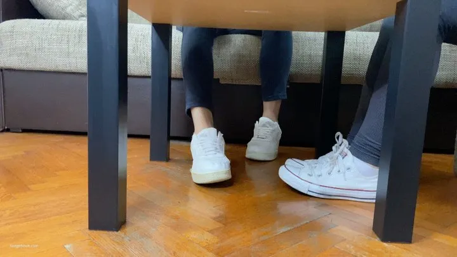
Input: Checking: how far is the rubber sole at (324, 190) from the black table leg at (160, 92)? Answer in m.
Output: ~0.53 m
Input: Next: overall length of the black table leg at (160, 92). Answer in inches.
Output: ~14 in
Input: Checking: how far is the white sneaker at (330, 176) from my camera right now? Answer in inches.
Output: ~51 in
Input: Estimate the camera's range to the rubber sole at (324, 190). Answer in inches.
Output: ~51 in
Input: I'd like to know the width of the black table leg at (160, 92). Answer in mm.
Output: ~48 mm
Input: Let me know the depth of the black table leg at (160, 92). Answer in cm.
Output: ~153 cm
